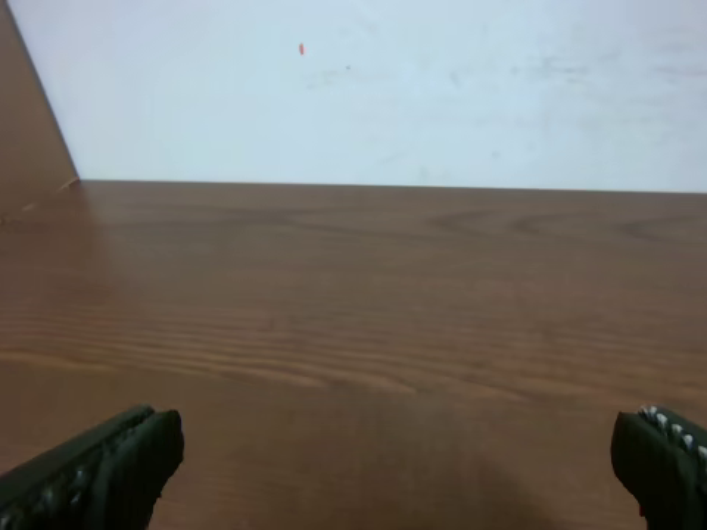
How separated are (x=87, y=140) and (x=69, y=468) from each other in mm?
726

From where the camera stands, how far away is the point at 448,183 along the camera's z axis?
0.61 meters

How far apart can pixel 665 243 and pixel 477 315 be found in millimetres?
232

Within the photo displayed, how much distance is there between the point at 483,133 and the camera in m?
0.57

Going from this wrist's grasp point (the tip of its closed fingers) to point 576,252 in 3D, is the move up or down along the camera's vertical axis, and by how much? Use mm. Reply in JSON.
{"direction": "up", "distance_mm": 46}

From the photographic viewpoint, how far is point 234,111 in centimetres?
62.2

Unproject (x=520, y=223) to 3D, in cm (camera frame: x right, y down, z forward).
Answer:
(18.5, -4.6, 51.3)

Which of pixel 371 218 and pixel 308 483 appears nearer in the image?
pixel 308 483

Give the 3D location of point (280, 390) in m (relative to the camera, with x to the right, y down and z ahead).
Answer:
(-0.049, 0.087, 0.336)

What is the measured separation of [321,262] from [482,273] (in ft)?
0.51

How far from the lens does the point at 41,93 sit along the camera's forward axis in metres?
0.66

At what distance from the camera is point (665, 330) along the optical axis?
1.141 ft

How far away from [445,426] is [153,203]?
0.49 metres

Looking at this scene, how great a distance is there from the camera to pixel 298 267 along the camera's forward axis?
0.47m

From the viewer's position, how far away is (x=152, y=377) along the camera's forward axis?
1.179 ft

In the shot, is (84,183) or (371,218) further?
(84,183)

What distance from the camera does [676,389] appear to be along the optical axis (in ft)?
0.98

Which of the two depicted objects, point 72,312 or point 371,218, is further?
point 371,218

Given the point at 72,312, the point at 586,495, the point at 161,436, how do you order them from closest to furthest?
the point at 161,436 < the point at 586,495 < the point at 72,312

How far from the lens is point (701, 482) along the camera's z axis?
65 millimetres

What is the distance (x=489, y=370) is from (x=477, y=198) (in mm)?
296

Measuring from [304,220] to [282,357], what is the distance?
0.750ft

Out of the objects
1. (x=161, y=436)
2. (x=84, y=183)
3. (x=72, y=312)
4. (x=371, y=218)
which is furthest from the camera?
(x=84, y=183)

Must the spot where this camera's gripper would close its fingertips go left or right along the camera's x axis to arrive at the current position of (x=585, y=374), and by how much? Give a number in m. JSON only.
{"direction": "right", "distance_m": 0.153}

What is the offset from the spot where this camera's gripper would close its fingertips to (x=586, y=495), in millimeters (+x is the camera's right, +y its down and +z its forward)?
(118, 92, 152)

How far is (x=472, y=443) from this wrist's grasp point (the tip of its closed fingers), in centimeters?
21.2

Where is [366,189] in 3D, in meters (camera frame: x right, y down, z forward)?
(0.018, -0.098, 0.623)
